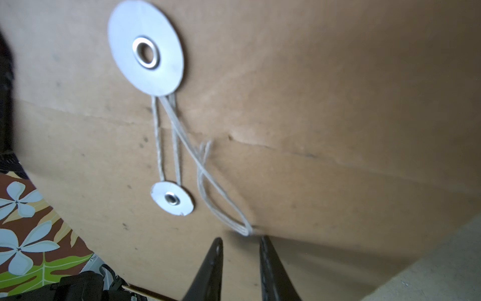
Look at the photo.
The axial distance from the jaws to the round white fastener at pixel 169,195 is 0.013 metres.
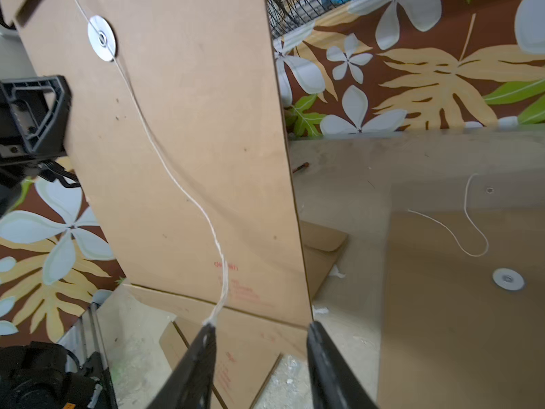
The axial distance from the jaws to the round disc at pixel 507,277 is 0.136 metres.
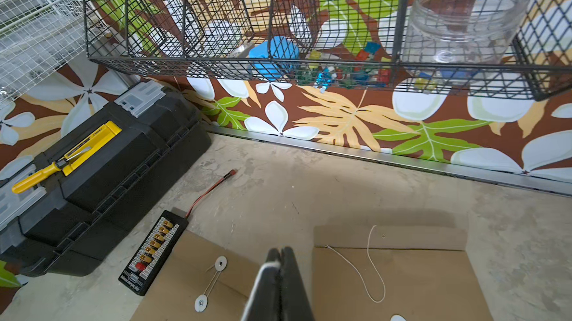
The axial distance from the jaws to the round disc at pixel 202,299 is 0.165 metres.
